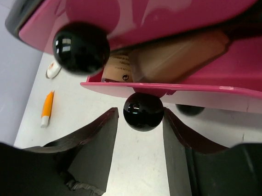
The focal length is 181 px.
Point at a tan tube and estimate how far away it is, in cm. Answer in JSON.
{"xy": [179, 58], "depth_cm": 12.2}
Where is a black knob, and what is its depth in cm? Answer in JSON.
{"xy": [143, 112], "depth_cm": 12.6}
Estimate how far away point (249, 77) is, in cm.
11.5
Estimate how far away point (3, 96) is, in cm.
78.1
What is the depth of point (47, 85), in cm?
66.0
